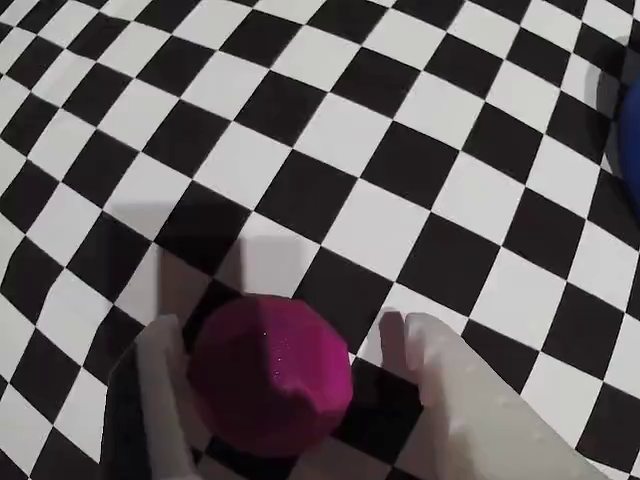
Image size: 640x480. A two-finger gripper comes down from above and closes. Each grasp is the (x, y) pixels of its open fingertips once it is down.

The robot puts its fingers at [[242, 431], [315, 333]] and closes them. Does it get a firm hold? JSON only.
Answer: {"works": false, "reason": "too_narrow"}

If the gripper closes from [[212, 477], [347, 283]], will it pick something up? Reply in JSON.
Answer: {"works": true}

